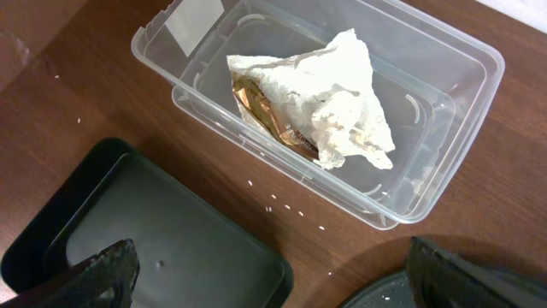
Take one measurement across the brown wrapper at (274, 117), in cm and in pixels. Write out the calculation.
Physical size ≈ 2.5 cm
Opposite edges: (265, 127), (280, 112)
Size in pixels = √((280 − 265)² + (127 − 112)²) = 21 px
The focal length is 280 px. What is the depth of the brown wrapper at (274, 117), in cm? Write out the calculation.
Depth = focal length × physical size / size in pixels = 280 × 2.5 / 21 = 33.3 cm
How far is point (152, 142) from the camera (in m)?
0.360
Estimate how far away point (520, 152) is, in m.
0.334
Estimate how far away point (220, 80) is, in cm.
37.3
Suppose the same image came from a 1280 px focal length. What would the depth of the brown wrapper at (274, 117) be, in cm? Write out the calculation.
Depth = focal length × physical size / size in pixels = 1280 × 2.5 / 21 = 152.4 cm
